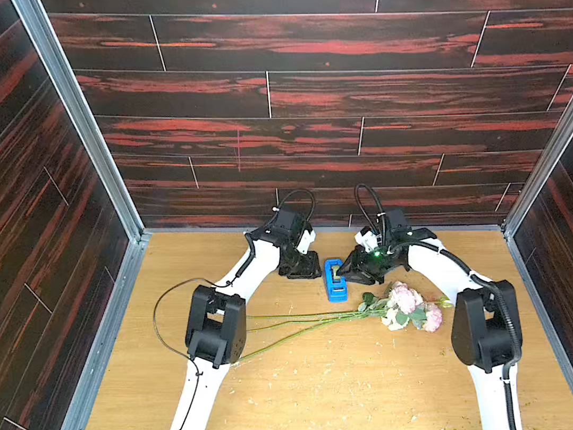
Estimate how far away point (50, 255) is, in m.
0.85
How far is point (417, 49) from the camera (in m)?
0.82
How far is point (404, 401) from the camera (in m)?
0.88
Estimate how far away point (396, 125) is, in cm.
94.3
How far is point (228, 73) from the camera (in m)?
0.87
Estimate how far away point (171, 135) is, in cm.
98.2
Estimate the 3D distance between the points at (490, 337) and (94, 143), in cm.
99.6
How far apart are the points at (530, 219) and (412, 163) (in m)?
0.41
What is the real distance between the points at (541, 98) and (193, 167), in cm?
88.7
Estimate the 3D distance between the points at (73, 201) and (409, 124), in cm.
83.3
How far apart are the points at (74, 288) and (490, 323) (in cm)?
90.5
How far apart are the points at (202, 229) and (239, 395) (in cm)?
57.8
